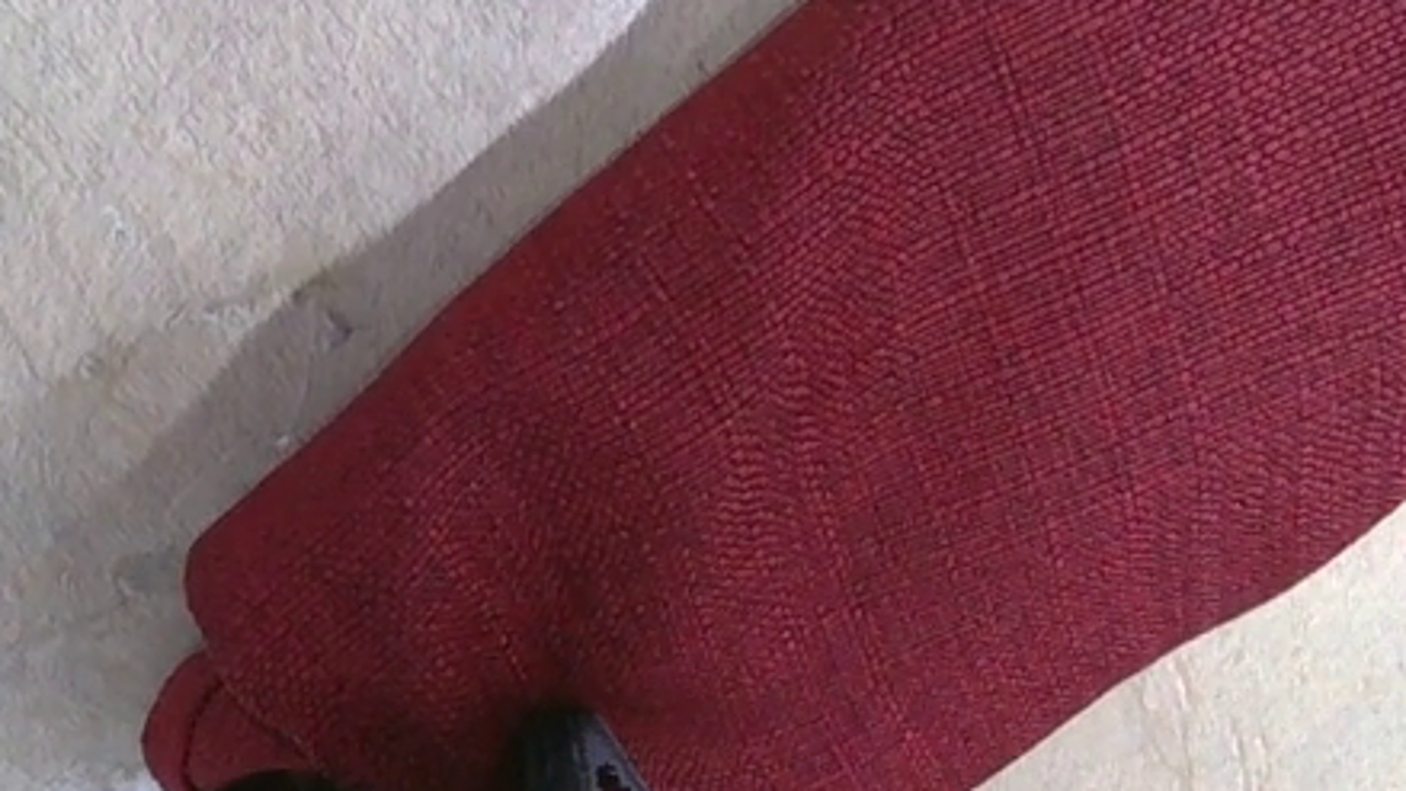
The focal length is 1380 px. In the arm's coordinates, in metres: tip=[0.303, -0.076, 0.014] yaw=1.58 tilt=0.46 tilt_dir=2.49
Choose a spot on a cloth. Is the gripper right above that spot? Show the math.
Cloth: at (1058, 289)
Going straight down, the gripper lands at: (483, 745)
Gap right in the image ≈ 0.047 m
Gap up in the image ≈ 0.053 m
Image right, in the arm's axes = (cos(yaw), sin(yaw)) = (cos(1.58), sin(1.58)) = (-0.009, 1.000)
Image up, in the arm's axes = (-sin(yaw), cos(yaw)) = (-1.000, -0.009)
Move = gap right × image right + gap up × image up = 0.047 × (-0.009, 1.000) + 0.053 × (-1.000, -0.009) = (-0.053, 0.047) m
Goal = tip + move = (0.303, -0.076) + (-0.053, 0.047) = (0.250, -0.029) m
Length of the move = √((-0.053)² + 0.047²) = 0.071 m
Lined up (within 0.02 m)? 0.071 ≥ 0.02, so no
